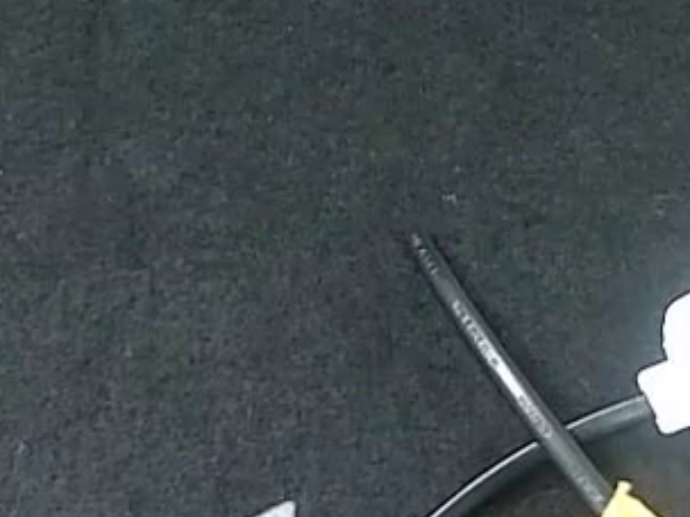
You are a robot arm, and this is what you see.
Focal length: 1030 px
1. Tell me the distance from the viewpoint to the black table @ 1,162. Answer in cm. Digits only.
23.2
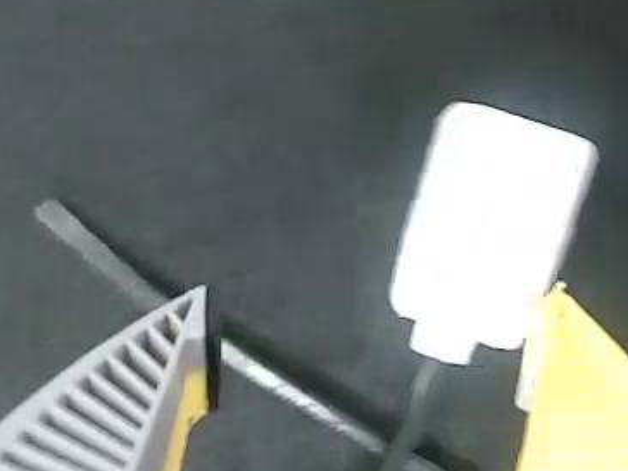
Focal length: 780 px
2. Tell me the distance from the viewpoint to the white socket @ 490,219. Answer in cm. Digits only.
16.9
